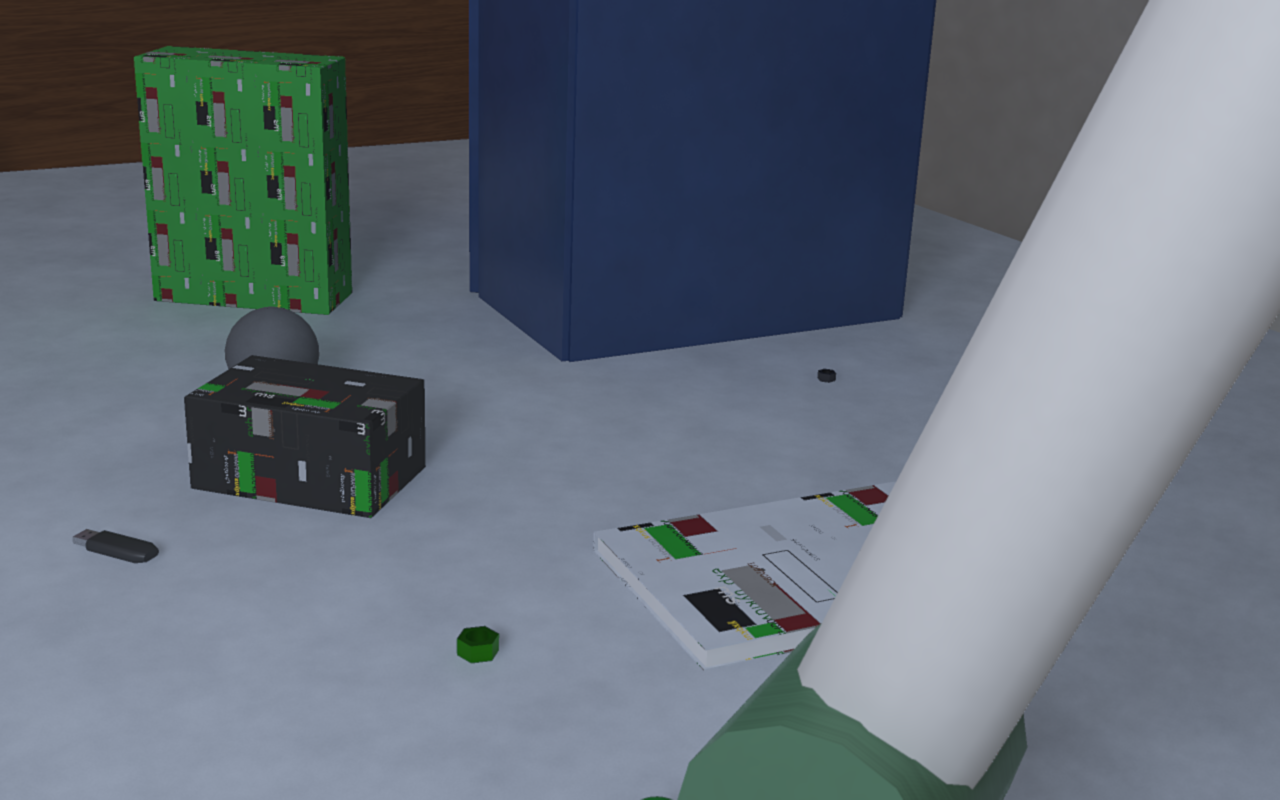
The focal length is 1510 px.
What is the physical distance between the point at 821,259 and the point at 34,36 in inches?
128.11

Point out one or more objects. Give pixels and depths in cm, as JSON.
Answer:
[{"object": "nut", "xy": [477, 644], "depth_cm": 76.7}]

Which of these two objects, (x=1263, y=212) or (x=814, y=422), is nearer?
(x=1263, y=212)

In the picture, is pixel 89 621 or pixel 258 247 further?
pixel 258 247

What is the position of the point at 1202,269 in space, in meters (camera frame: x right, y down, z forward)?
(0.131, -0.030, 0.350)

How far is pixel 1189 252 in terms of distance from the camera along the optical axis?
13.78 inches

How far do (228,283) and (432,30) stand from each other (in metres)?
3.669

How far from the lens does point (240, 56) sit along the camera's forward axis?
4.090 ft

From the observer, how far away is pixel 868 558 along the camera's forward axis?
432 millimetres

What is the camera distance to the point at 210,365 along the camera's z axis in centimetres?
115.9

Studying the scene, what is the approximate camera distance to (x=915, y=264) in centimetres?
150.7

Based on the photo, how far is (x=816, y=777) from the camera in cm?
42.9

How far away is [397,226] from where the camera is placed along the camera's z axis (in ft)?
5.134

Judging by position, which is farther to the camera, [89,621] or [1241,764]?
[89,621]

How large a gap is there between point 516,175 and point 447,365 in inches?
6.78

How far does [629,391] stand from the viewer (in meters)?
1.142

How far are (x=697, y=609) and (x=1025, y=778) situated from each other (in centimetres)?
19.4

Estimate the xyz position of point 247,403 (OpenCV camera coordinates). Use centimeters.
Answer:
(-24.0, 0.2, 91.9)
